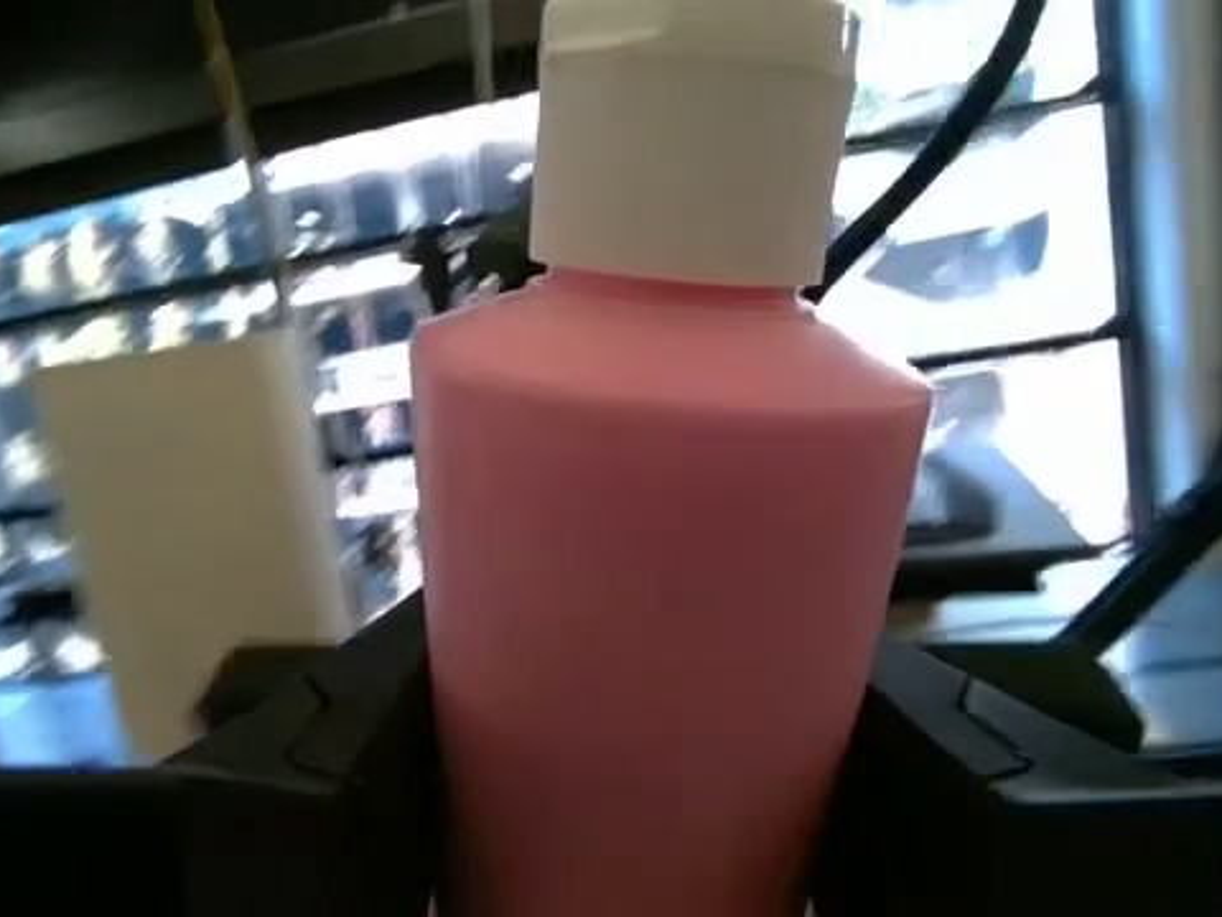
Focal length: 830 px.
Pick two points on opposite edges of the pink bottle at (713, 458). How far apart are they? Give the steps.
True size ≈ 3.9 cm
Edges: (418, 458), (915, 458)
Size in the image = 915 - 418 = 497 px
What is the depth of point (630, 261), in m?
0.064
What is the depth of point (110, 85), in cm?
310.4
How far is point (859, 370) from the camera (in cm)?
6.2
